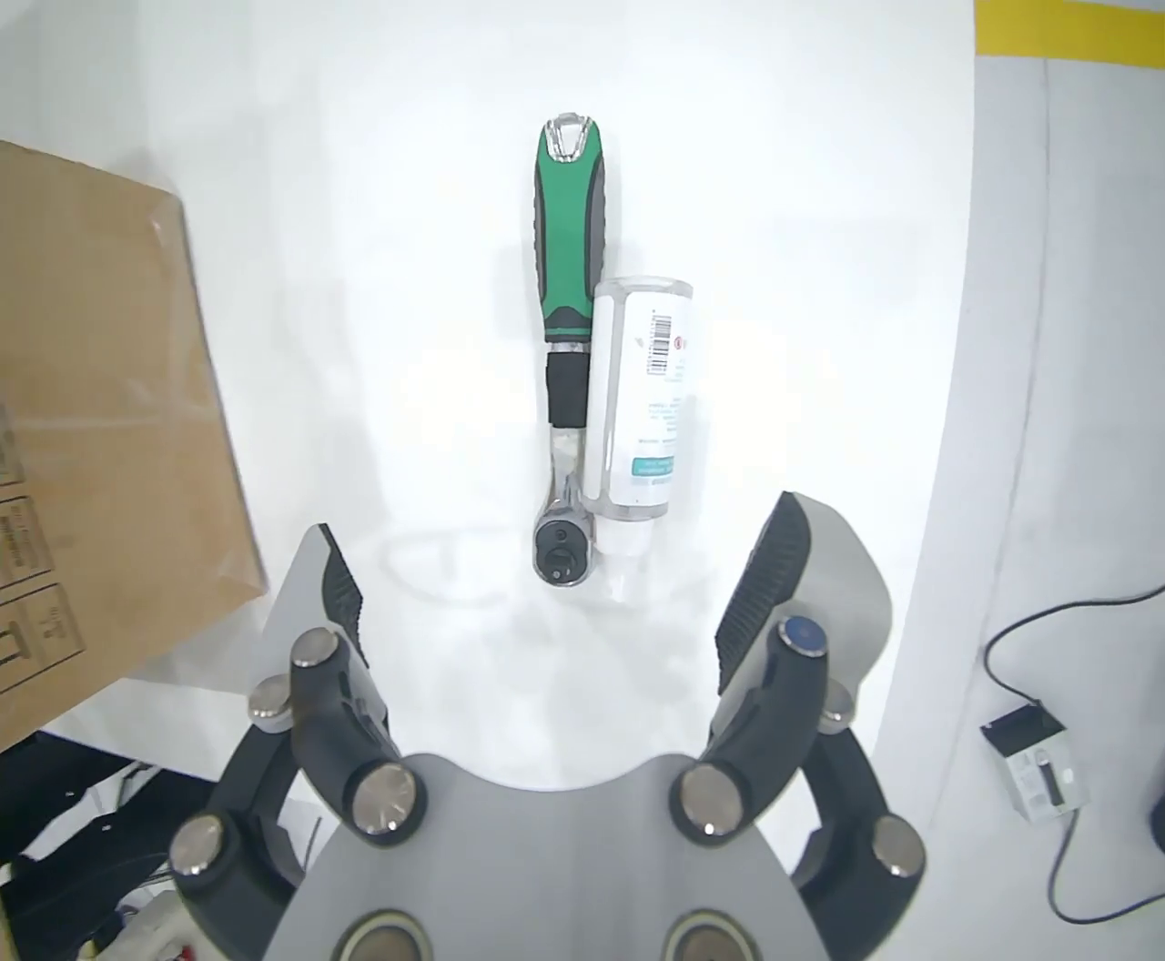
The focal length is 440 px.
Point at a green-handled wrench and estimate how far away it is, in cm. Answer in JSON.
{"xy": [568, 168], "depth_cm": 16.2}
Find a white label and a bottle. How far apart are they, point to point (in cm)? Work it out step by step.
White label: pixel (653, 359), depth ≈ 16.4 cm
Bottle: pixel (641, 325), depth ≈ 16.0 cm
Gap in the image plane ≈ 1.3 cm
Depth gap = 16.4 − 16.0 = 0.4 cm
Straight-line distance = √(gap in the image plane² + depth gap²) = √(1.3² + 0.4²) = 1.4 cm
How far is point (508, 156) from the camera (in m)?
0.19
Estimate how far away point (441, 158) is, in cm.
19.7
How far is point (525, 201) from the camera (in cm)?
19.6
